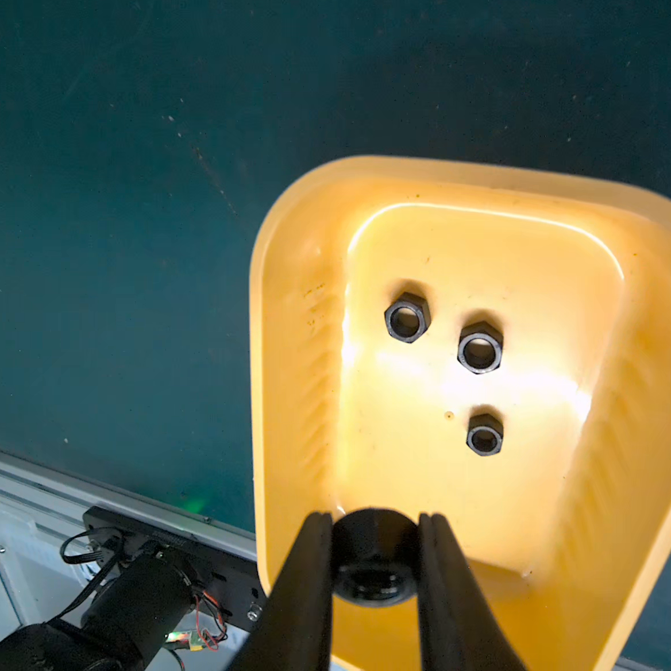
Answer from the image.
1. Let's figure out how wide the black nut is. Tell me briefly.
A gripper closing on the black nut needs an opening of about 0.7 inches.
